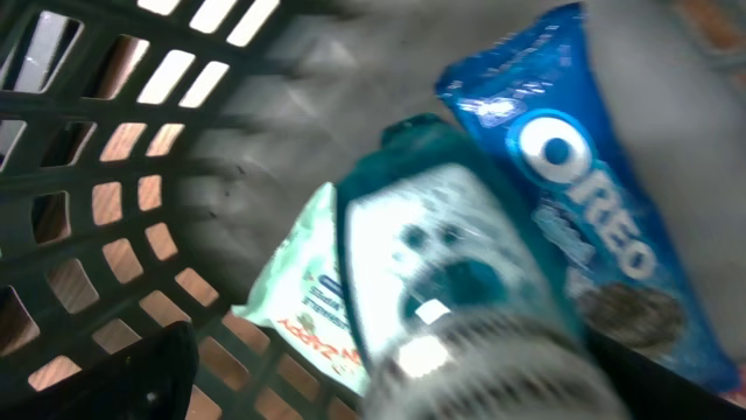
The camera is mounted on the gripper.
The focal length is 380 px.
Q1. Can you tell me how I should move the hand, sideways, vertically and forward or back, to get to the blue Oreo packet located at (519, 92)?
A1. right: 57 millimeters, up: 48 millimeters, forward: 84 millimeters

Q2. In the approach direction, what's the distance between the fingertips and the pale green packet located at (296, 302)?
A2. ~72 millimeters

Q3. How far across, left or right, is the pale green packet located at (296, 302) from the jaws?
A3. left: 37 millimeters

